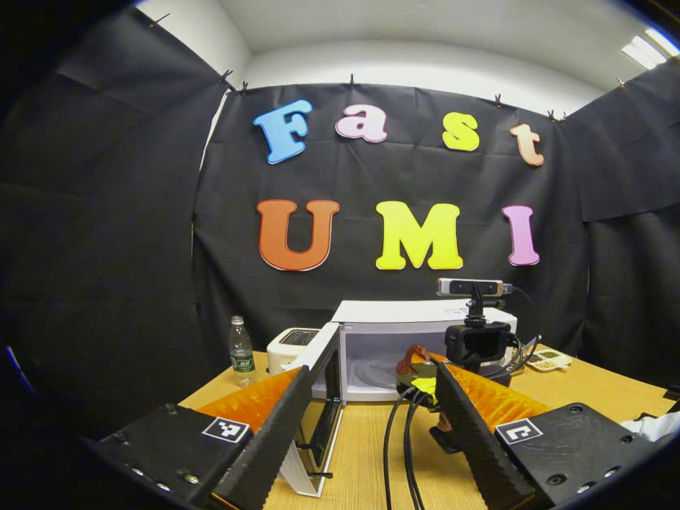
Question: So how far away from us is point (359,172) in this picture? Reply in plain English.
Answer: By my estimate, point (359,172) is 989mm from the camera.

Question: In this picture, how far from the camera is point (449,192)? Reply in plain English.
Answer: Along the camera's viewing axis, point (449,192) is 973mm out.

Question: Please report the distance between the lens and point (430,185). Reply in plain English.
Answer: Measured from the camera, point (430,185) is 977mm away.

